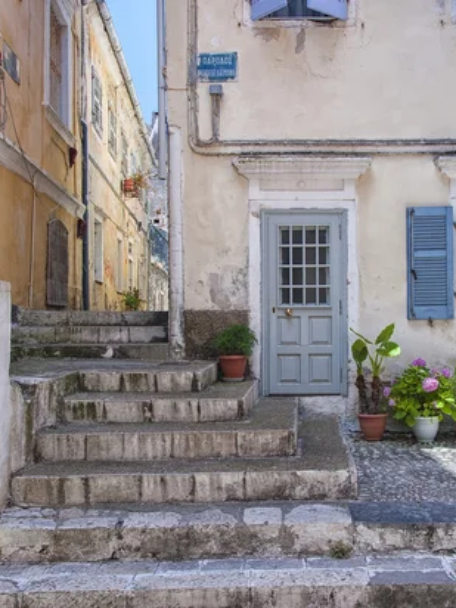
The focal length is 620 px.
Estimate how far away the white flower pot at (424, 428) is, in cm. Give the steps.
Endpoints: (412, 428), (438, 428)
Real size ≈ 28.7 cm
Size in pixels = 438 - 412 = 26 px
Distance from the camera = focal length · real size / size in pixels = 620 · 28.7 / 26 = 684.4 cm
